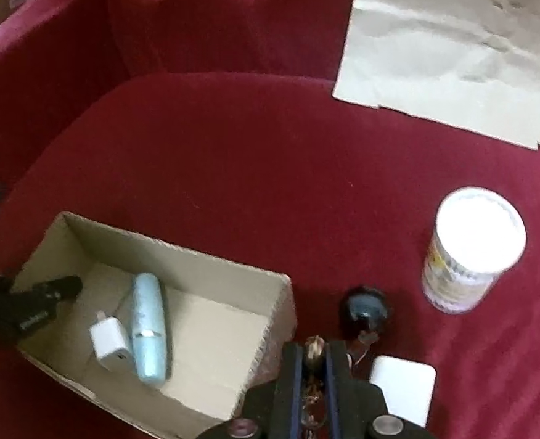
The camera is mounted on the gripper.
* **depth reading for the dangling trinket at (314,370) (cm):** 11.0
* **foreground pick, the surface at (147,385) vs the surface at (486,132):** surface at (147,385)
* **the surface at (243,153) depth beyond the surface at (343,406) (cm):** 31.5
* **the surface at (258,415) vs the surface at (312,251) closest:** surface at (258,415)
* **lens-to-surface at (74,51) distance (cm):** 48.8
